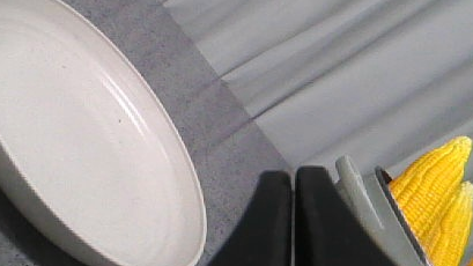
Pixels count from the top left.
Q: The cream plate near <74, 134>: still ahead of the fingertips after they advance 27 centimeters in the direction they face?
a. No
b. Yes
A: a. No
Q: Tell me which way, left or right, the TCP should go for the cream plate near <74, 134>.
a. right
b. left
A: b. left
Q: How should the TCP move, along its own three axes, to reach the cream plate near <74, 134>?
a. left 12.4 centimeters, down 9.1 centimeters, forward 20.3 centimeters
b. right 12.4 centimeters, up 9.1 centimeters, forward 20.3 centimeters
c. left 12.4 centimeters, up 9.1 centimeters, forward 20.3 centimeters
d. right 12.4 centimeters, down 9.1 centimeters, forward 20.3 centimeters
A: a. left 12.4 centimeters, down 9.1 centimeters, forward 20.3 centimeters
